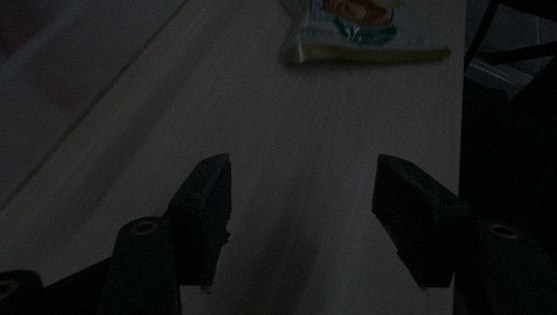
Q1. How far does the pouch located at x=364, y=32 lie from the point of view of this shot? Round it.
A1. Estimated at 19 cm.

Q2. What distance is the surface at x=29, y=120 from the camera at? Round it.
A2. 10 cm, roughly.

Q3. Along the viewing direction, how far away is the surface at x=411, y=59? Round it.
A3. Estimated at 19 cm.

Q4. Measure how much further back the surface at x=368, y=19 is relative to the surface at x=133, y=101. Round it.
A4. It's 5 cm farther away.

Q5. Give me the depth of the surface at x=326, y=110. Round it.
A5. About 16 cm.

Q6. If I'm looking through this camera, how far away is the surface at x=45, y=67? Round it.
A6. The surface at x=45, y=67 sits about 10 cm away.

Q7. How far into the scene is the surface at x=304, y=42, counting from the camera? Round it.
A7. That's 17 cm.

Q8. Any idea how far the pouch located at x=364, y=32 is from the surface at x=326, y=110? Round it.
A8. Estimated: 7 cm.

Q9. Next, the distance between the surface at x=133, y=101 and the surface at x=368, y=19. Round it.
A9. ~16 cm

